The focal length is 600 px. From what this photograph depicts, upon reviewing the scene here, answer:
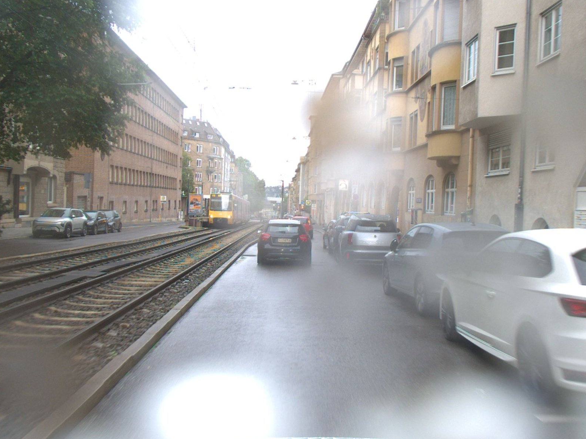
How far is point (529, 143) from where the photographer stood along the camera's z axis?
16455 millimetres

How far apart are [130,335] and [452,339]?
4.12m

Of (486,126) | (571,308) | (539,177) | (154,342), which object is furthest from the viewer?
(486,126)

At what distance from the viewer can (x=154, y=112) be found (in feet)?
248

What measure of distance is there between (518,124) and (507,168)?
1.52m

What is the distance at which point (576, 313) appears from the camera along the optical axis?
4760 millimetres

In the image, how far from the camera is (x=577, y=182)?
548 inches

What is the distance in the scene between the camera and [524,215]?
641 inches

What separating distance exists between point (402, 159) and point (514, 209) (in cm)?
1592

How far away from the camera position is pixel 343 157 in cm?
6528

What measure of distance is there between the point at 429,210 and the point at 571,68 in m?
14.0

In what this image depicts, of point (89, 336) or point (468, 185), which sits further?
point (468, 185)

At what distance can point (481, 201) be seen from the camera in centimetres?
2038

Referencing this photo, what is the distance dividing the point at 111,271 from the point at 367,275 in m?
6.79

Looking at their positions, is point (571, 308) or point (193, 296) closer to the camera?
point (571, 308)

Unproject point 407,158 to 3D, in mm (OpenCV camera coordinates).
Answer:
(6285, -3219, 32839)

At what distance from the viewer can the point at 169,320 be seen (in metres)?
8.13

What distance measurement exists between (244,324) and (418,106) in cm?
2417

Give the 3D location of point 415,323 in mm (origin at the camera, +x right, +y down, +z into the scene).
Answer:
(1793, 1456, 8787)

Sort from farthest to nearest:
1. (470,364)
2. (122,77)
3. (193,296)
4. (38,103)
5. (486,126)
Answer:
(122,77) → (38,103) → (486,126) → (193,296) → (470,364)

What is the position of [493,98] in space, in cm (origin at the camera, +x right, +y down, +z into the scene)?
(585, -339, 1751)

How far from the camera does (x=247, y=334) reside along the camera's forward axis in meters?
7.78

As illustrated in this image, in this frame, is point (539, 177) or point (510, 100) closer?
point (539, 177)
